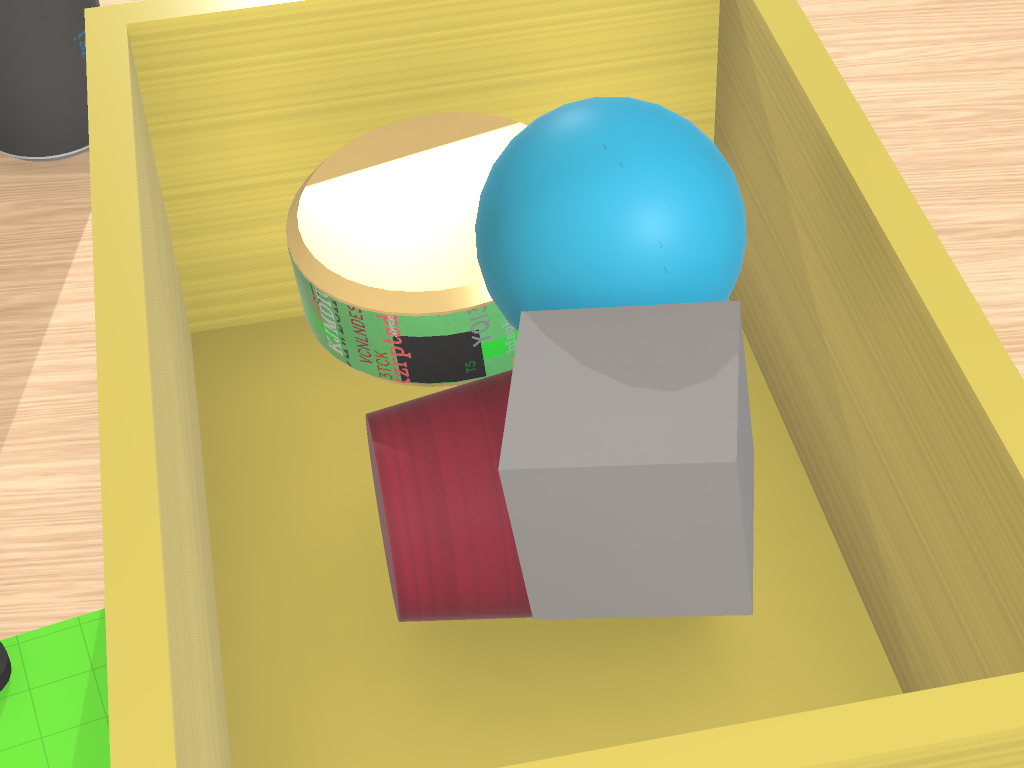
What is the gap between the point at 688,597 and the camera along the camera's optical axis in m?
0.411

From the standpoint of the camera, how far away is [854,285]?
1.545 feet

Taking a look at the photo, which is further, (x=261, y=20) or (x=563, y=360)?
(x=261, y=20)

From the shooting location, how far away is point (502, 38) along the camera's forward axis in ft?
1.815

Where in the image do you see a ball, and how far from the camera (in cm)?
(609, 212), 42.0 cm

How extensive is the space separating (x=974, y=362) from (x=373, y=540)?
197 mm

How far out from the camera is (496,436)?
46.1 cm

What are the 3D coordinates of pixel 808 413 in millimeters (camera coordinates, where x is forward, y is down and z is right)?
(533, 9, 86)

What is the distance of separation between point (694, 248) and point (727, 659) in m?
0.128

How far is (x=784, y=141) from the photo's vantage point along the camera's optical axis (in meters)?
0.514

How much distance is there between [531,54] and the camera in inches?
22.01

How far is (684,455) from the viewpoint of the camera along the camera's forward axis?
0.382 meters

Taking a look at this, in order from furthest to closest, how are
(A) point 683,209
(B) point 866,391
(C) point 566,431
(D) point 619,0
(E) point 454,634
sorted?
(D) point 619,0, (E) point 454,634, (B) point 866,391, (A) point 683,209, (C) point 566,431

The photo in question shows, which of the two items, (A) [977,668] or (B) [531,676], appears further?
(B) [531,676]

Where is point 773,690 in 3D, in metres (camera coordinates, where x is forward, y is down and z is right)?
(0.487, 0.081, 0.069)

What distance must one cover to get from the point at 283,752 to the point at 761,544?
148 mm

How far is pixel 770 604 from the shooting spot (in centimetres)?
50.9
